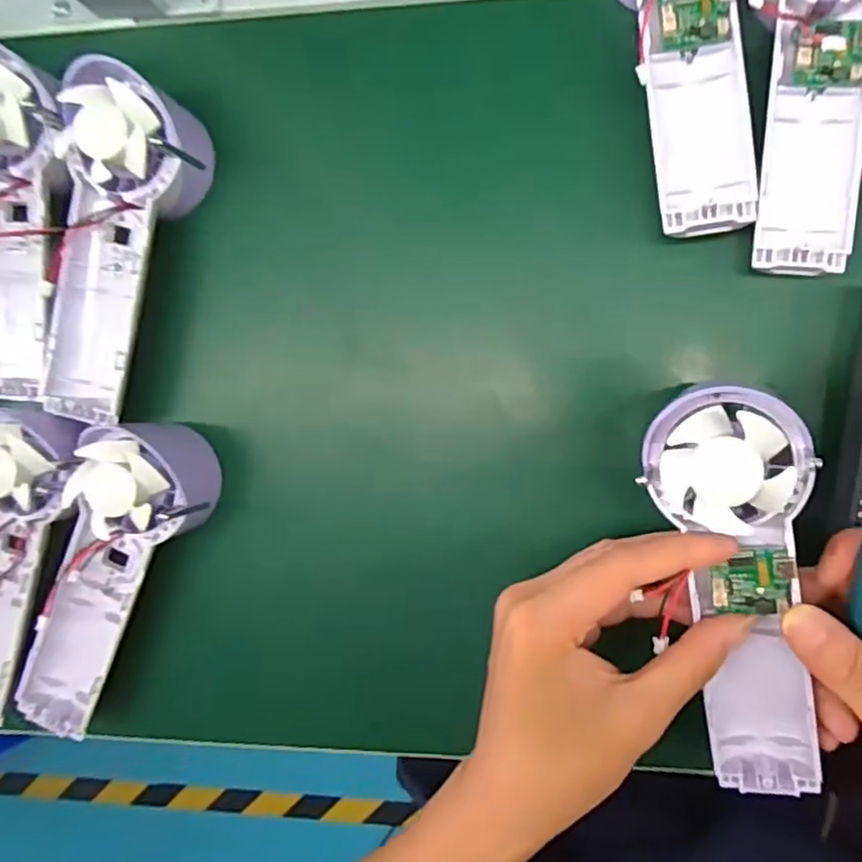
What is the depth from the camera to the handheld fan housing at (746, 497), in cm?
27.8
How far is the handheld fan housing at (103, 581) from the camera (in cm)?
36.7
